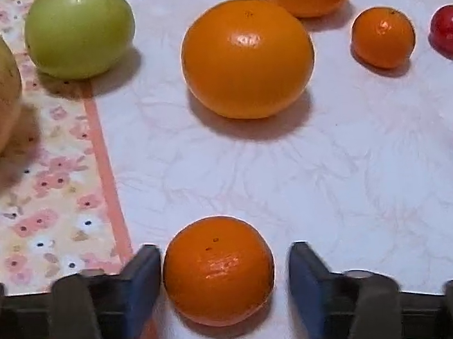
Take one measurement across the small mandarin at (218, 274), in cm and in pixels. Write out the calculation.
Real span ≈ 3.6 cm
Edge pixels: (218, 216), (218, 329)
Span in the image = 329 - 216 = 113 px
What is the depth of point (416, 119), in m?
0.234
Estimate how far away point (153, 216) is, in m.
0.190
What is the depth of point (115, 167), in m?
0.204
